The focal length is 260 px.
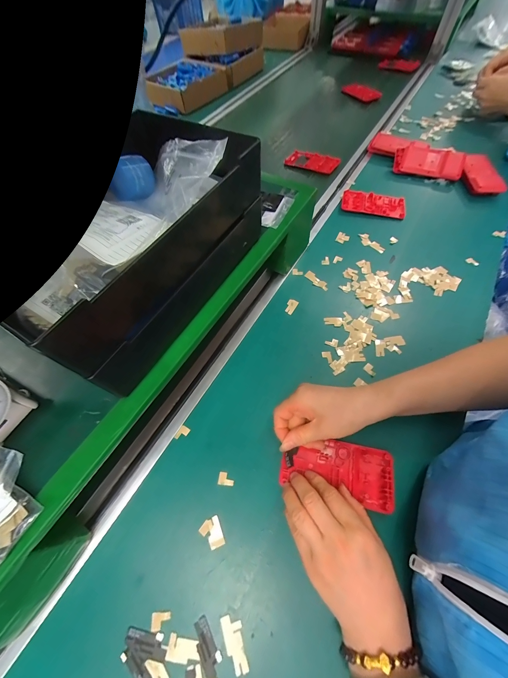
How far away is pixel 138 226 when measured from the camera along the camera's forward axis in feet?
0.72

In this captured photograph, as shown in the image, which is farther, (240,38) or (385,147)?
(240,38)

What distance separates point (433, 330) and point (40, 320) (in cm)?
47.3

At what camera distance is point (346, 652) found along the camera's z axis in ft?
0.70

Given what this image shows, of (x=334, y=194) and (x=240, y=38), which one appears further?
(x=240, y=38)

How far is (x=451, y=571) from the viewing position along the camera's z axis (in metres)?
0.18

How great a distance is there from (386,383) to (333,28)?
1.54 m

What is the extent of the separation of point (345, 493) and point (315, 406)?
9.4 centimetres

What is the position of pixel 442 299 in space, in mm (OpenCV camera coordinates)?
(301, -62, 412)

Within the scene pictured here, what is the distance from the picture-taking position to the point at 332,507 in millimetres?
247

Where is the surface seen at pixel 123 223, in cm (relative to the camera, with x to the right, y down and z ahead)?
(-11.3, -9.9, 22.1)

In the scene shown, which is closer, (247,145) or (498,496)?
(498,496)

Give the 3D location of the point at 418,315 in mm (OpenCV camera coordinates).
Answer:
(255, -36, 400)

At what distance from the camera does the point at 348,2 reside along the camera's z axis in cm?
100.0

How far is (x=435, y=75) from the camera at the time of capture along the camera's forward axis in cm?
84.0

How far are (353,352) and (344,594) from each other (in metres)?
0.26

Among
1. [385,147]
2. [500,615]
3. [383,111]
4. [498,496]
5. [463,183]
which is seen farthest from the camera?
[383,111]

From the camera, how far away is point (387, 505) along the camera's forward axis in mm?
273

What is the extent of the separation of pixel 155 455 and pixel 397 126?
934 millimetres

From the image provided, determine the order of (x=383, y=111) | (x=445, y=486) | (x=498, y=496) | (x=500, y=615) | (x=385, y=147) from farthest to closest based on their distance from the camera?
(x=383, y=111)
(x=385, y=147)
(x=445, y=486)
(x=498, y=496)
(x=500, y=615)

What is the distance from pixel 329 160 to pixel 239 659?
2.650ft

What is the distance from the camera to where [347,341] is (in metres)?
0.38

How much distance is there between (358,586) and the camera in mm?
213
